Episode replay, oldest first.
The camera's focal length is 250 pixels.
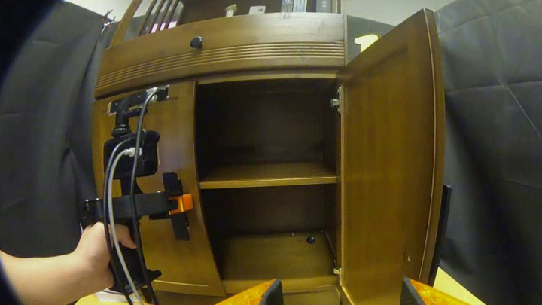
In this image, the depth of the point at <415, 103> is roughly 17.1 cm.
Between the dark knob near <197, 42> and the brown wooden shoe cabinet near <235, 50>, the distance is 8.0 cm.
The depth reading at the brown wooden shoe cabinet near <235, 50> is 42.2 cm.
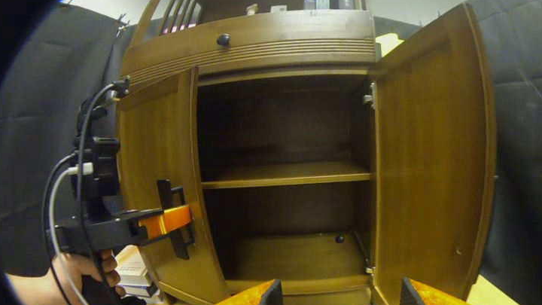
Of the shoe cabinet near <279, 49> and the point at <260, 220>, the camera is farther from the point at <260, 220>.
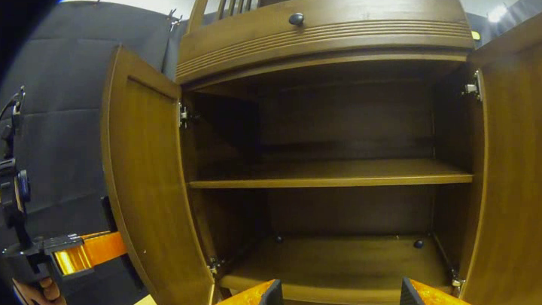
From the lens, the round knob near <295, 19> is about 34.8 cm away.
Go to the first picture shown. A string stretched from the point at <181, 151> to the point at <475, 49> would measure 108.0 cm.
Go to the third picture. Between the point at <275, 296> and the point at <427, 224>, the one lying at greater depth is the point at <427, 224>.
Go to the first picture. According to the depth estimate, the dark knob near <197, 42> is 41.2 cm from the camera.
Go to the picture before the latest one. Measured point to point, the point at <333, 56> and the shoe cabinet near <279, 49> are 9.9 cm apart.
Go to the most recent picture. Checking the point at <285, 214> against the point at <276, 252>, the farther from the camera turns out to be the point at <285, 214>.
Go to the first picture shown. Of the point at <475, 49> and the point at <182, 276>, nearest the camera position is the point at <182, 276>.
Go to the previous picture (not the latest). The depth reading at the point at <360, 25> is 38.6 cm.
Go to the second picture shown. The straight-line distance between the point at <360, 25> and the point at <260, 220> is 70.6 cm.
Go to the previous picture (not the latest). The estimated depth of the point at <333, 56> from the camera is 39.6 cm.
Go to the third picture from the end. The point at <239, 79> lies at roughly 43.2 cm from the camera.
